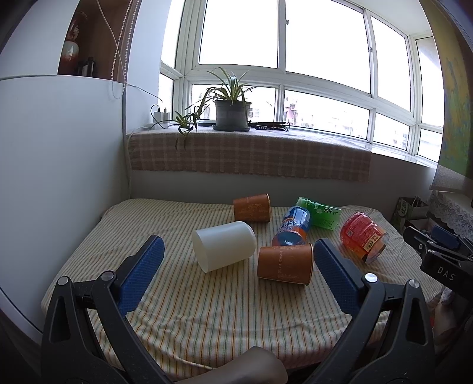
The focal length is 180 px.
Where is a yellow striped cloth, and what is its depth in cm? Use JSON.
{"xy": [207, 310], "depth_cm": 21.1}
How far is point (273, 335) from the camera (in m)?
0.17
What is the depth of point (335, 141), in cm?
66.3
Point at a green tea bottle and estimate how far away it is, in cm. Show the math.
Position in the image: (320, 212)
Edge pixels: (313, 226), (320, 203)
Span in pixels = sqrt((320 - 313)**2 + (226 - 203)**2) = 24 px
Physical span ~ 5.6 cm
Distance from the camera = focal length * physical span / span in pixels = 180 * 5.6 / 24 = 42.0 cm
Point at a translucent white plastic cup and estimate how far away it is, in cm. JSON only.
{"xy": [223, 245], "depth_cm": 26.9}
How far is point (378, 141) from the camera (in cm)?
127.4
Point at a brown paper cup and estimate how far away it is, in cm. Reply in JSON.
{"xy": [285, 261], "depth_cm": 24.5}
